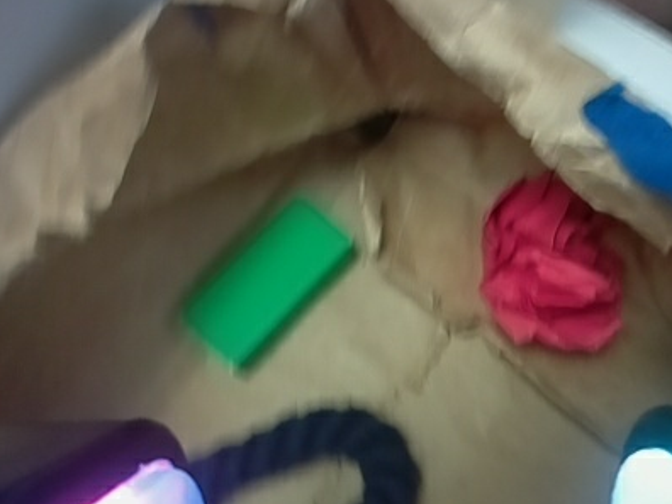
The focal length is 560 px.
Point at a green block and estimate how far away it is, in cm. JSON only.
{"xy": [268, 282], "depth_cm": 20.1}
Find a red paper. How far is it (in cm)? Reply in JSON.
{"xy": [555, 265], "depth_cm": 17.7}
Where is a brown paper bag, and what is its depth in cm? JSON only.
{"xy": [80, 172], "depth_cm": 12.4}
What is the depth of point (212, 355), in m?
0.20
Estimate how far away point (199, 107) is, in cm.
15.7
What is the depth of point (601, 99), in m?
0.12
